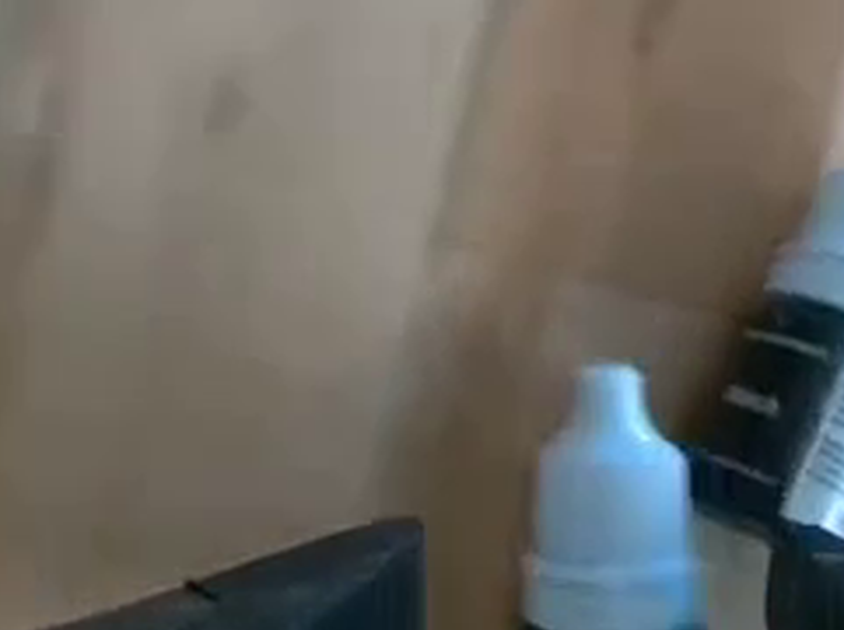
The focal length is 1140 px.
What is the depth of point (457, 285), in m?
0.113
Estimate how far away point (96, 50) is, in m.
0.100
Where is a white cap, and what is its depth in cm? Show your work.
Pixel: (611, 593)
Edge pixels: (537, 502), (688, 502)
Span in pixels = 688 - 537 = 151 px
Actual span: about 1.4 cm
Distance = focal length * actual span / span in pixels = 1140 * 1.4 / 151 = 10.6 cm
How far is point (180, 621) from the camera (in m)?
0.075
